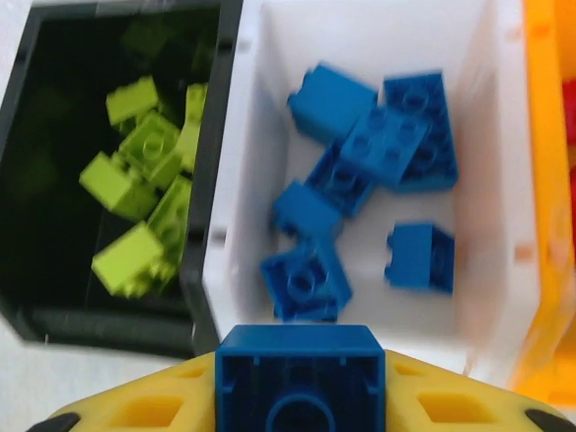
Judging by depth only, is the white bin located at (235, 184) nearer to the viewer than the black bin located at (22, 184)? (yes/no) Yes
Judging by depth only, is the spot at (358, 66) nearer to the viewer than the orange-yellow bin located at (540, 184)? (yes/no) No
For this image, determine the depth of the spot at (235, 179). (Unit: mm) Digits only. 159
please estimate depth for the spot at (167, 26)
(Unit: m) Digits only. 0.202
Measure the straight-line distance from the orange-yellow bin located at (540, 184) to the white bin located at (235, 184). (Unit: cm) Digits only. 11.3
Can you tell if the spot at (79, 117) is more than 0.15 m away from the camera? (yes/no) Yes
